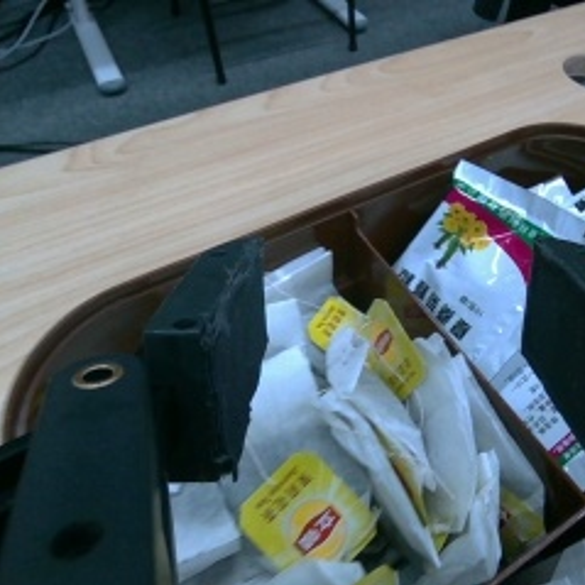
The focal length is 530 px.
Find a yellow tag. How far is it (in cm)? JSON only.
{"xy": [307, 520], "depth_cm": 14.6}
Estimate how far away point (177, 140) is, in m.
0.311
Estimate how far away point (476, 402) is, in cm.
16.4
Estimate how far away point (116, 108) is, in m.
1.414
